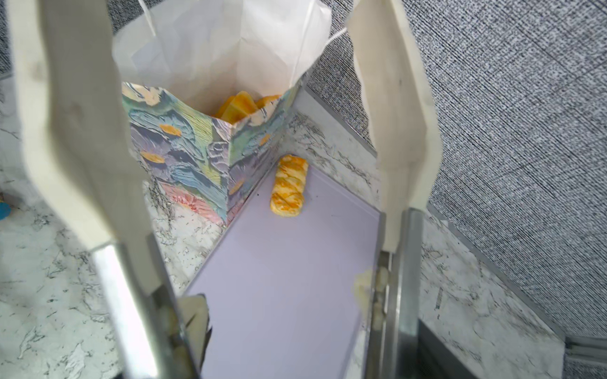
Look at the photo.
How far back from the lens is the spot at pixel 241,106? roughly 346 millimeters
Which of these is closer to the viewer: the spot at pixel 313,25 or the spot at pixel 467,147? the spot at pixel 313,25
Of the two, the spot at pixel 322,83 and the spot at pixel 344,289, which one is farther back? the spot at pixel 322,83
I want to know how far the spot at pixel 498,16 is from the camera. roughly 331 millimeters
